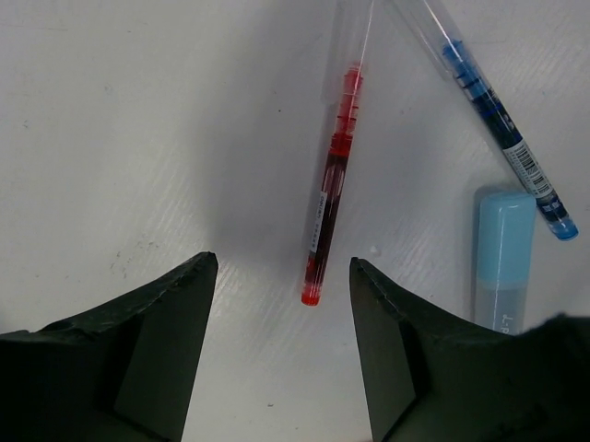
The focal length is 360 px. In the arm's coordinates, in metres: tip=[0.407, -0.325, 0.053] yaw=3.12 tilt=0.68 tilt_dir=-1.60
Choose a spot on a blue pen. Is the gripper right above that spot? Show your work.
Blue pen: pixel (427, 17)
Where the gripper would land: (282, 244)
Gap right in the picture ≈ 0.063 m
Gap up in the picture ≈ 0.102 m
Picture right, in the arm's axes = (cos(yaw), sin(yaw)) = (cos(3.12), sin(3.12)) = (-1.000, 0.022)
Picture up, in the arm's axes = (-sin(yaw), cos(yaw)) = (-0.022, -1.000)
Move = gap right × picture right + gap up × picture up = 0.063 × (-1.000, 0.022) + 0.102 × (-0.022, -1.000) = (-0.065, -0.101) m
Goal = tip + move = (0.407, -0.325) + (-0.065, -0.101) = (0.342, -0.426) m
Length of the move = √((-0.065)² + (-0.101)²) = 0.120 m
Lined up (within 0.02 m)? 0.120 ≥ 0.02, so no
